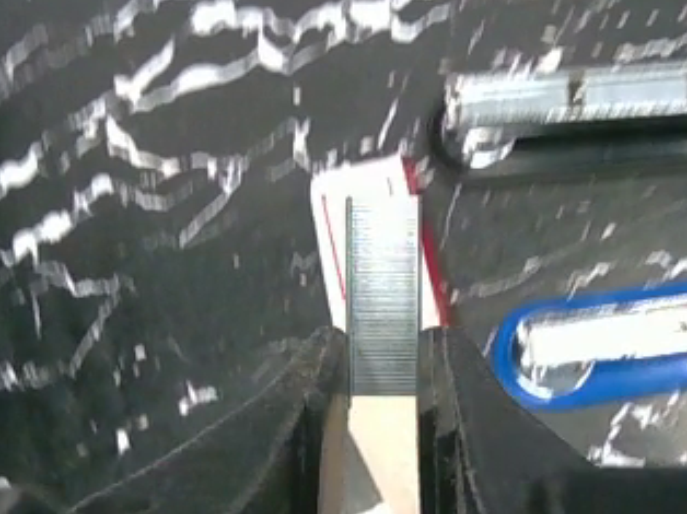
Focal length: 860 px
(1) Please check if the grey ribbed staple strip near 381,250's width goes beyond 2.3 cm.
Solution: nope
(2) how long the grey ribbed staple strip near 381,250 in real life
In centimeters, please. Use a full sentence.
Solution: In the real world, the longest dimension of the grey ribbed staple strip near 381,250 is about 3.5 cm.
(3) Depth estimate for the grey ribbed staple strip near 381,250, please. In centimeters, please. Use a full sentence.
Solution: The grey ribbed staple strip near 381,250 appears at a camera distance of 15.0 cm.
